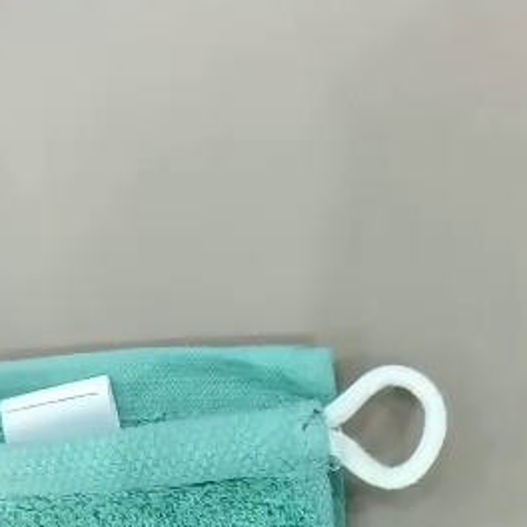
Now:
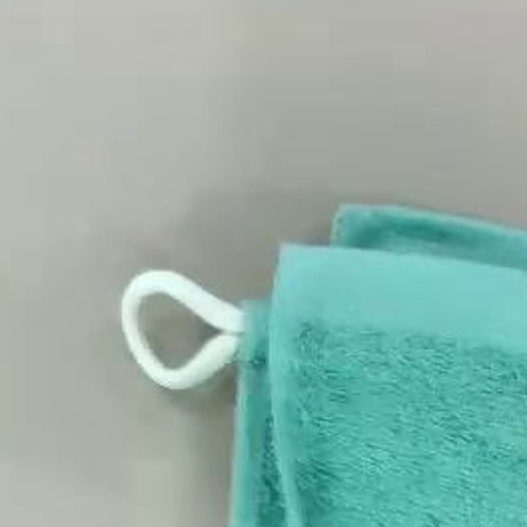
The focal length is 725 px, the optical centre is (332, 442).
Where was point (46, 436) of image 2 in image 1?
out of view
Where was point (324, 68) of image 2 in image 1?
out of view
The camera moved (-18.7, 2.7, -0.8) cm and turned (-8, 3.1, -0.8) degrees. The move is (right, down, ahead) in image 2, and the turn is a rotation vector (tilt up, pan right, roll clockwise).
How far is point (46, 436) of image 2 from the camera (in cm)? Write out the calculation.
Same point in image 1: out of view, so can't triangulate
Depth by eye ~ 19.3 cm
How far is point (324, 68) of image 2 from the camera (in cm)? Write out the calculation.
Same point in image 1: out of view, so can't triangulate
Depth by eye ~ 16.3 cm
